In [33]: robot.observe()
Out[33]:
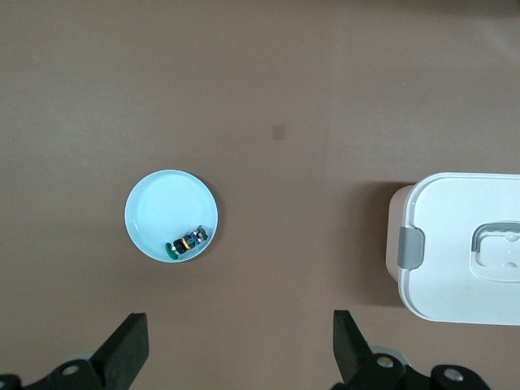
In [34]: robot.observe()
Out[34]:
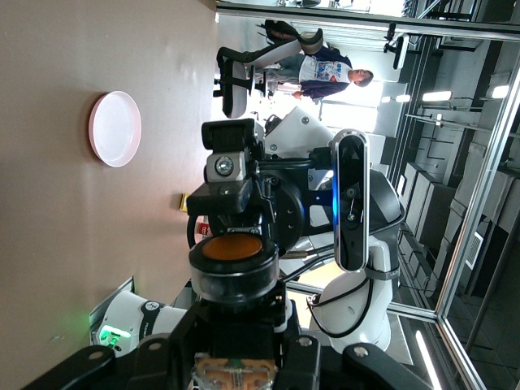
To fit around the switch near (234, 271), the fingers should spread 1.5 in.
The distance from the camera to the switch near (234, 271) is 5.1 in.
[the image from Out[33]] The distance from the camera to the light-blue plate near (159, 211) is 25.0 in.
